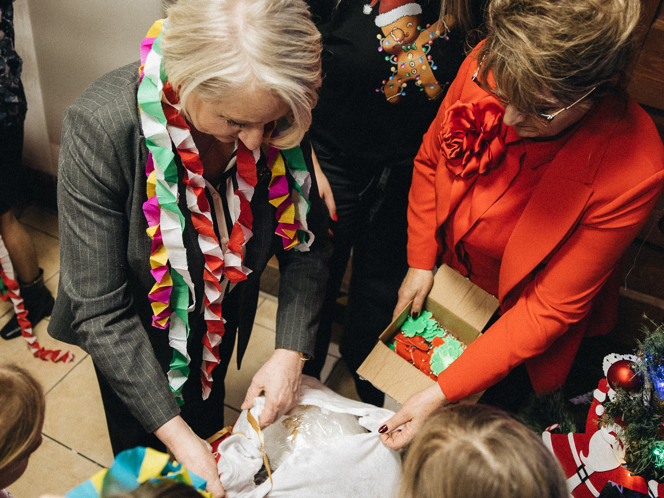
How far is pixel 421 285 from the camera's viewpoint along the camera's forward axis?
1687 mm

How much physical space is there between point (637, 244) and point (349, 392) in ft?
4.48

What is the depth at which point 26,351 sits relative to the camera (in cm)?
258

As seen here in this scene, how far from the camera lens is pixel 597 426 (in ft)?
4.57

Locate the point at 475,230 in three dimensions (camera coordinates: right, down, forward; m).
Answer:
(0.39, -0.05, 1.50)

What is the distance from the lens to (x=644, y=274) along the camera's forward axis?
227 centimetres

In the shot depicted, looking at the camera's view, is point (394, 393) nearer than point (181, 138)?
No

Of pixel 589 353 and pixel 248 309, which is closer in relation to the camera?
pixel 248 309

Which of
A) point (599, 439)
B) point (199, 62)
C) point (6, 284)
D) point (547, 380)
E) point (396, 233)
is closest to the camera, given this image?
point (199, 62)

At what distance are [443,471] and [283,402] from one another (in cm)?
59

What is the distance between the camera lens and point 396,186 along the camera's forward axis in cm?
196

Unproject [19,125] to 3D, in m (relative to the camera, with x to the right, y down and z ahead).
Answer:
(-1.31, -0.51, 2.36)

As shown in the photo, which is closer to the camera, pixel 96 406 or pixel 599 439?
pixel 599 439

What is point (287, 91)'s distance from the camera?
1111mm

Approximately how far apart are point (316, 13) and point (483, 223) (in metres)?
0.84

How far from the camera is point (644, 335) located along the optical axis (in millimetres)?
2201

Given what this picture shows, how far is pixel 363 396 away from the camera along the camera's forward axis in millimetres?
2378

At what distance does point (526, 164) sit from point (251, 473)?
101 cm

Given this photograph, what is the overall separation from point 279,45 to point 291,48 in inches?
1.1

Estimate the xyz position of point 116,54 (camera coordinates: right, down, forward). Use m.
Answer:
(-0.99, -0.89, 2.59)

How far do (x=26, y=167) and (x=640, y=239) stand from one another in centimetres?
318

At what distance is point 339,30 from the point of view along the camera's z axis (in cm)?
171

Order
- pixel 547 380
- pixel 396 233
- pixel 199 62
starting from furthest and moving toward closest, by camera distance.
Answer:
pixel 396 233
pixel 547 380
pixel 199 62
